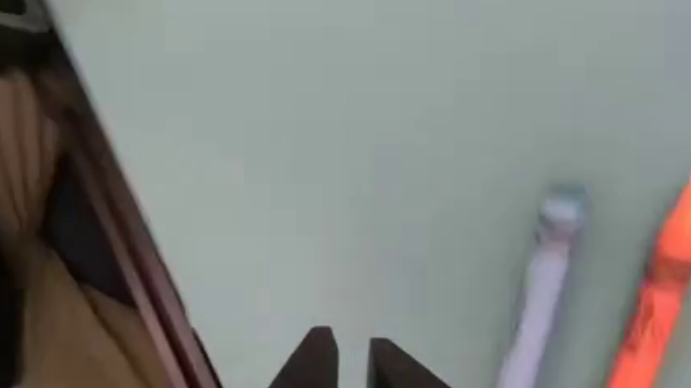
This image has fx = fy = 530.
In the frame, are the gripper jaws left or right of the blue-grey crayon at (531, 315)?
Left
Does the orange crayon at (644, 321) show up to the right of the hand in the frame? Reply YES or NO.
YES
